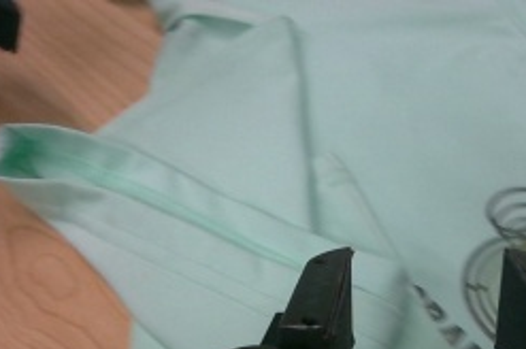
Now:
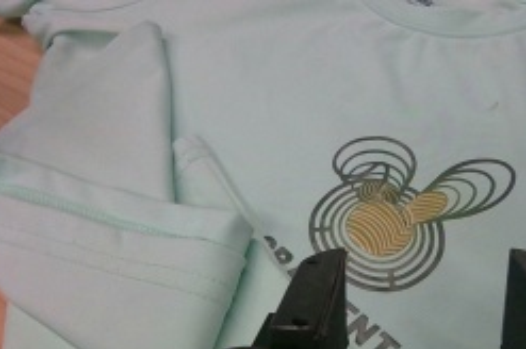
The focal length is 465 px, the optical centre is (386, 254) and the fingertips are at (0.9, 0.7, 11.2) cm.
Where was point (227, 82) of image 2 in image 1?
[369, 98]
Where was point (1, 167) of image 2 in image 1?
[122, 159]
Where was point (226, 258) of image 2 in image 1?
[385, 314]
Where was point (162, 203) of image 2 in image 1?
[302, 231]
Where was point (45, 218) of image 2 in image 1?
[175, 230]
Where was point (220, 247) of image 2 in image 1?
[374, 298]
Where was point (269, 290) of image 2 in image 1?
out of view
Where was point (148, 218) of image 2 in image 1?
[287, 247]
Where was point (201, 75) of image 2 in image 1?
[339, 86]
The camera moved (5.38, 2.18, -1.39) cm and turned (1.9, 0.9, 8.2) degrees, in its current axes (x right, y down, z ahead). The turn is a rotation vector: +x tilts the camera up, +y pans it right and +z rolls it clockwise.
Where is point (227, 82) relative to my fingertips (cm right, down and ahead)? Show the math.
Match in image 1: (369, 98)
Lens distortion: small
With the camera's turn undone = (369, 98) rotated by (-1.9, -0.9, -8.2) degrees = (341, 119)
Parallax in x = 341 - 227 = 114 px
Pixels from centre = 341 - 386 = -45 px
Depth = (focal length · move right - pixels from centre · move ahead) / parallax = (465 · 5.38 - (-45) · (-1.39)) / 114 = (2501.7 - 62.55) / 114 = 2439.15 / 114 = 21.4 cm
Right of the camera = (x - centre x) · depth / focal length = (227 - 386) · 21.4 / 465 = -7.3 cm
Down from the camera = (y - centre y) · depth / focal length = (82 - 254) · 21.4 / 465 = -7.9 cm
From the fingertips = (right, down, depth) - fingertips = (-7.3, -7.9, 21.4) - (0.9, 0.7, 11.2) = (-8.2, -8.6, 10.2) cm
If I closed now, would that point be between the fingertips? no
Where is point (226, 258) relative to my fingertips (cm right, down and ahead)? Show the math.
Match in image 1: (385, 314)
Lens distortion: small
With the camera's turn undone = (385, 314) rotated by (-1.9, -0.9, -8.2) degrees = (387, 330)
Parallax in x = 387 - 226 = 161 px
Pixels from centre = 387 - 386 = 1 px
Depth = (focal length · move right - pixels from centre · move ahead) / parallax = (465 · 5.38 - 1 · (-1.39)) / 161 = (2501.7 - (-1.39)) / 161 = 2503.09 / 161 = 15.5 cm
Right of the camera = (x - centre x) · depth / focal length = (226 - 386) · 15.5 / 465 = -5.3 cm
Down from the camera = (y - centre y) · depth / focal length = (258 - 254) · 15.5 / 465 = 0.1 cm
From the fingertips = (right, down, depth) - fingertips = (-5.3, 0.1, 15.5) - (0.9, 0.7, 11.2) = (-6.2, -0.6, 4.3) cm
If I closed now, would that point be between the fingertips? no
